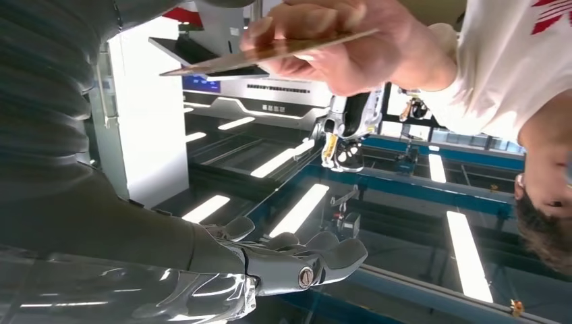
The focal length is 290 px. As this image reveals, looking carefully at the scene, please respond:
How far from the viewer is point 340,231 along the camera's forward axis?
83.46 inches

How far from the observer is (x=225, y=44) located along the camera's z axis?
1194 millimetres
